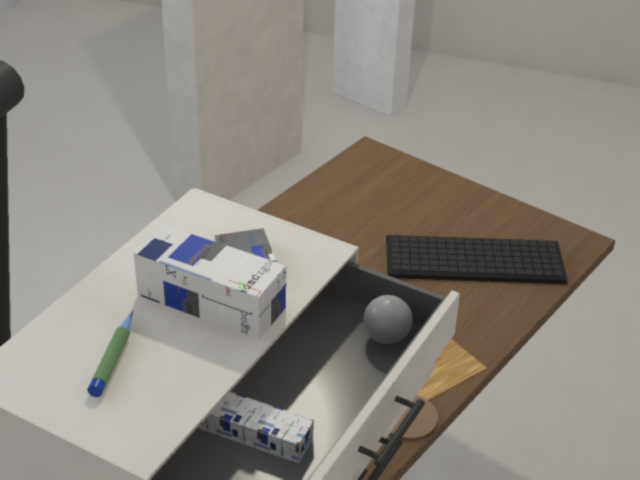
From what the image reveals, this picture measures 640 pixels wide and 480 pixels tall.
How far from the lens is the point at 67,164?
4.031m

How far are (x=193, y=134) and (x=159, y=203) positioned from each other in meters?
0.365

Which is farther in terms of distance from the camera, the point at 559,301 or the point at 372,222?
the point at 372,222

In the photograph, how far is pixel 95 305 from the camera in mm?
1395

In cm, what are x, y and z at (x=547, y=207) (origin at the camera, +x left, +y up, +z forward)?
(-82.6, 11.8, 388.0)

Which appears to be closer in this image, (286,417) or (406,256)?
(286,417)

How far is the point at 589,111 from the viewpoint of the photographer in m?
4.444

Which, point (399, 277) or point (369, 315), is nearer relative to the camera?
point (369, 315)

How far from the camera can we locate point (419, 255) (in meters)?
2.174

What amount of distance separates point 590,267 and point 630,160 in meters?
2.103

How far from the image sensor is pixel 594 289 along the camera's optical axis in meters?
3.510

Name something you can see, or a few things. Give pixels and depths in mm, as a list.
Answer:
- box (211, 281): 1330 mm
- marker (110, 358): 1291 mm

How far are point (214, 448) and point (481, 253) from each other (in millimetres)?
1009

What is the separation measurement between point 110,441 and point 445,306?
478 millimetres

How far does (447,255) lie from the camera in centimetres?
217.6

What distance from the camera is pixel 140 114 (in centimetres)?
433.8

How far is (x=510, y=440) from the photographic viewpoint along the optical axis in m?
2.971

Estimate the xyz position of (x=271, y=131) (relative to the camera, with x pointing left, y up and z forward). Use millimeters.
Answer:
(178, 398, 3919)
